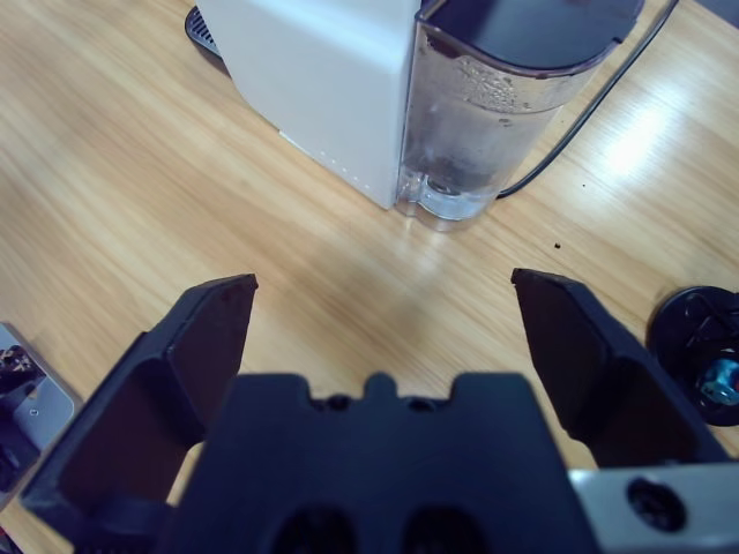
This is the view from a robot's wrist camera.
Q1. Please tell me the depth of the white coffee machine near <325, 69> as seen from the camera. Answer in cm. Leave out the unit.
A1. 18.9

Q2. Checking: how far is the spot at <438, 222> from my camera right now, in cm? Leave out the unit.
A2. 28.0

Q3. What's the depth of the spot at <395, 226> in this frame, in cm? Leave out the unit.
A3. 29.2

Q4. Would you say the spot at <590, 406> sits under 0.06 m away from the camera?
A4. No.

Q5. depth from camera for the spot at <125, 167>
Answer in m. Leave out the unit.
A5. 0.299

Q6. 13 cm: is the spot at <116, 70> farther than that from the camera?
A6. Yes.

